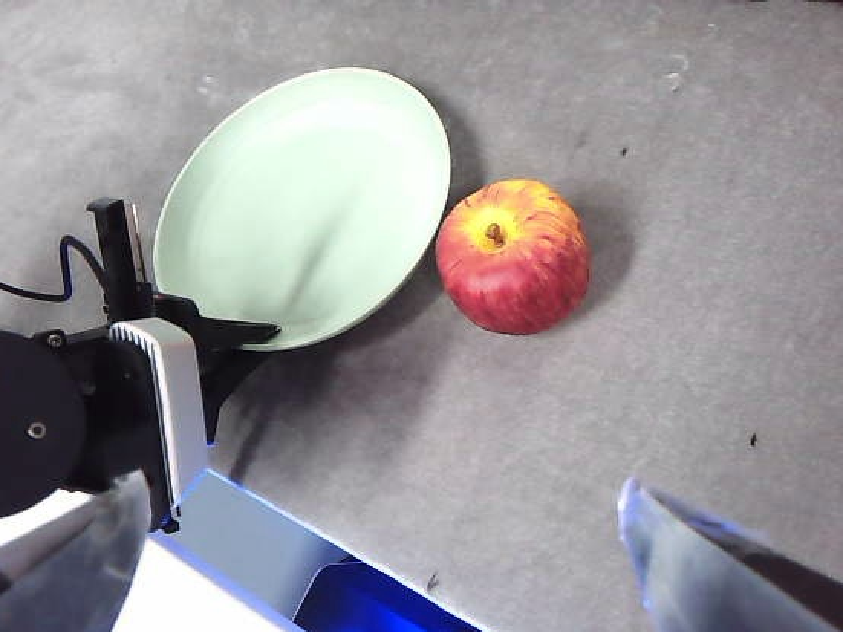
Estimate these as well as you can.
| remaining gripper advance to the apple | 0.192 meters |
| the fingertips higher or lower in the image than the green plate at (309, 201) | lower |
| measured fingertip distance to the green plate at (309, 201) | 0.349 meters |
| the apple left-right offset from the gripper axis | right 0.057 meters |
